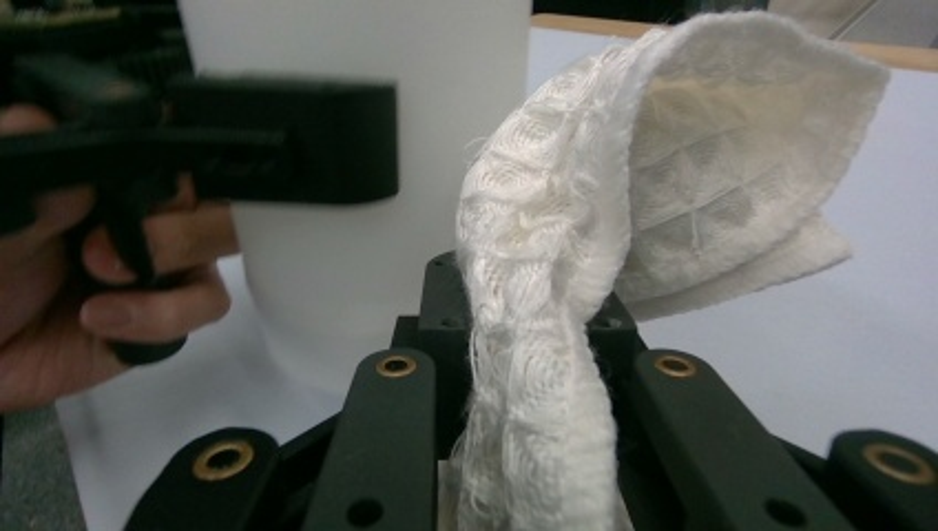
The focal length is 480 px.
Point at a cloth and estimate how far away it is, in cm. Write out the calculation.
Position in the image: (574, 233)
Edges: (454, 460), (803, 31)
Span in the image = sqrt((803 - 454)^2 + (460 - 31)^2) = 553 px
Real span ≈ 9.8 cm
Depth = focal length * real span / span in the image = 480 * 9.8 / 553 = 8.5 cm
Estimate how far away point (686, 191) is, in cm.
12.0
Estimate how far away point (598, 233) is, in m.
0.081
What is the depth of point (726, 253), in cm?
12.3
